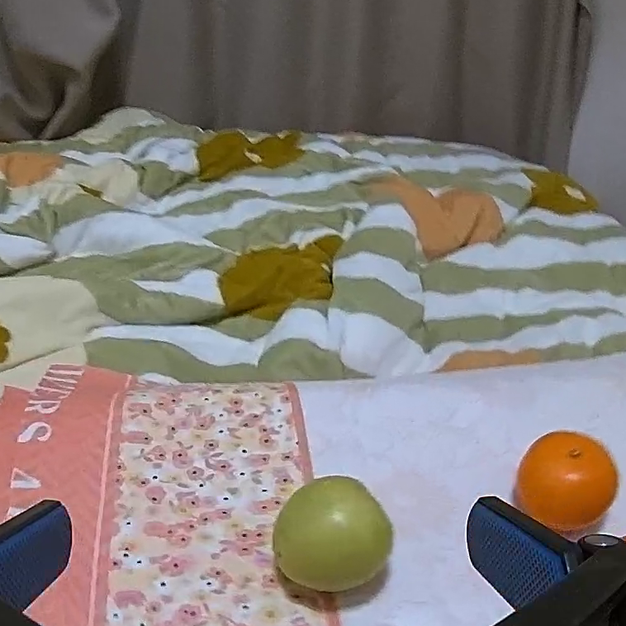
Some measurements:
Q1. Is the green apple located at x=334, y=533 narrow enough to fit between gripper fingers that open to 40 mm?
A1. no

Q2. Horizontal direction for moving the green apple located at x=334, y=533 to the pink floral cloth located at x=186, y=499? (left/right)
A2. left

